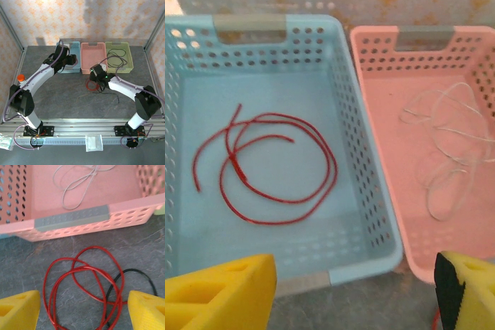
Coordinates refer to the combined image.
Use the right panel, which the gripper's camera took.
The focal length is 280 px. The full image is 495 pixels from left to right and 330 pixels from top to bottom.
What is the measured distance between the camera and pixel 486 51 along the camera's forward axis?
1.243 ft

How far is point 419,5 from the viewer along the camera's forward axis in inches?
15.22

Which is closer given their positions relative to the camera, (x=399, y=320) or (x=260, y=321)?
(x=260, y=321)

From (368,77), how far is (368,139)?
16.9cm

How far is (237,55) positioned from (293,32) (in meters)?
0.078

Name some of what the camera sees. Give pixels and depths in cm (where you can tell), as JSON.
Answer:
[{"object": "pink perforated plastic basket", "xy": [493, 220], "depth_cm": 33.3}, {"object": "pale whitish wire", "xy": [462, 135]}, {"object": "light blue perforated plastic basket", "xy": [301, 227], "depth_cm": 30.8}]

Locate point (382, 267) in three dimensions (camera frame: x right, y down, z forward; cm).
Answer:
(4.2, 8.2, 22.2)

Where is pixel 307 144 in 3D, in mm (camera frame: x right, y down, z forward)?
(-28, -25, 351)

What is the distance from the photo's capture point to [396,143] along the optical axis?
36.5 centimetres

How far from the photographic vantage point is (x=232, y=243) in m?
0.295

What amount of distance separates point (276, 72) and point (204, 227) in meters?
0.221

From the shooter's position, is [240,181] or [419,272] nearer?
[419,272]

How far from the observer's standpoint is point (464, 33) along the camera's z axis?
0.358 metres

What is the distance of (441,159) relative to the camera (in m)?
0.362

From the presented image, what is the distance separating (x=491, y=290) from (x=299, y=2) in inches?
15.34

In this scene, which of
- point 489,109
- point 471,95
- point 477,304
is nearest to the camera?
point 477,304

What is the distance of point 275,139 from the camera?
350 mm

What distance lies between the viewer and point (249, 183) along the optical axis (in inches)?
12.74
